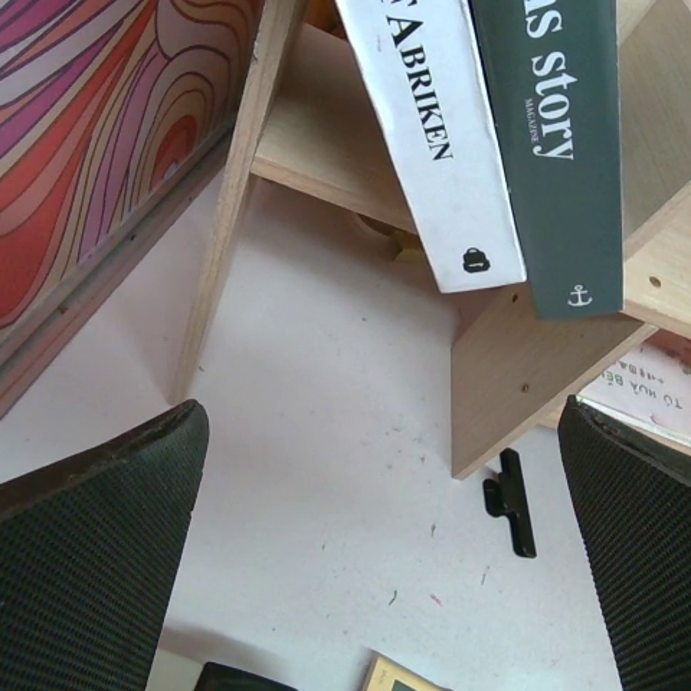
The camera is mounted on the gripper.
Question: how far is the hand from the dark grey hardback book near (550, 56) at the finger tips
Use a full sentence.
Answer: From the fingertips, the distance to the dark grey hardback book comes to 4.6 in.

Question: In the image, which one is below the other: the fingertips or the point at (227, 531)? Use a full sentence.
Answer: The point at (227, 531) appears below the fingertips in the image.

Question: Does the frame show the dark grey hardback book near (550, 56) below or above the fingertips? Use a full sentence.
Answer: In the frame, the dark grey hardback book near (550, 56) is above the fingertips.

